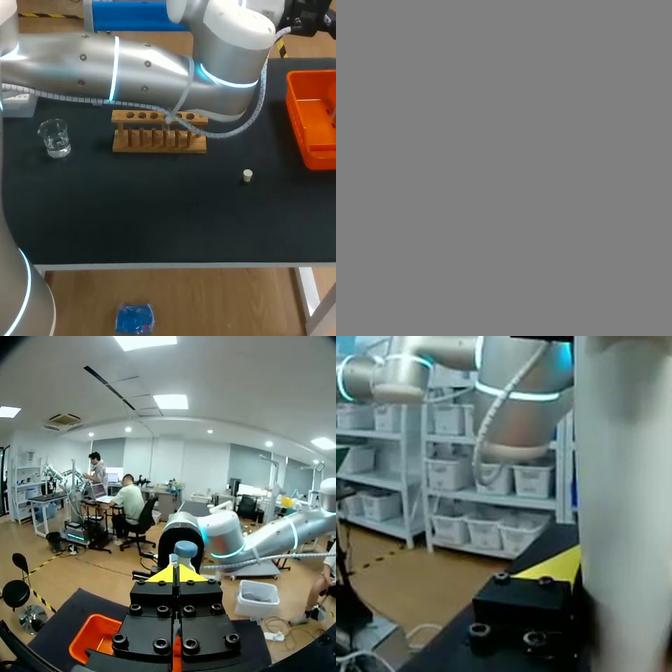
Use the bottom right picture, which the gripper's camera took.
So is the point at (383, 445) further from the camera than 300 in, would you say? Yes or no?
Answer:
No.
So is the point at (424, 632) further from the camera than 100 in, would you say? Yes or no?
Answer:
No.
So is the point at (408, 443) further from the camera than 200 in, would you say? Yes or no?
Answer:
No.
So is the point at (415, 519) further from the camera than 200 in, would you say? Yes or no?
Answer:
No.
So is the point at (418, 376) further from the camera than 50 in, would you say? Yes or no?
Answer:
No.
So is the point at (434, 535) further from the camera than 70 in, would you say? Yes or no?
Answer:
Yes.
